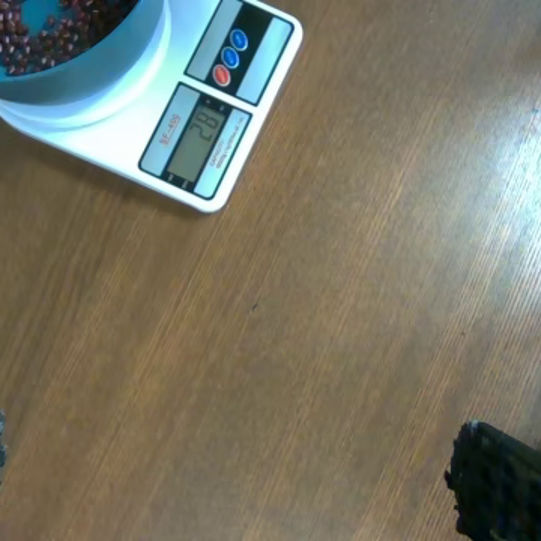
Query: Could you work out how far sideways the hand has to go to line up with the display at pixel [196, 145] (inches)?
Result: 1.0 in to the left
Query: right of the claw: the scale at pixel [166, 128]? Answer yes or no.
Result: no
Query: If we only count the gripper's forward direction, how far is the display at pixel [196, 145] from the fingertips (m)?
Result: 0.263 m
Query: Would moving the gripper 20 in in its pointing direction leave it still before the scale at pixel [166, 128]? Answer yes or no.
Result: no
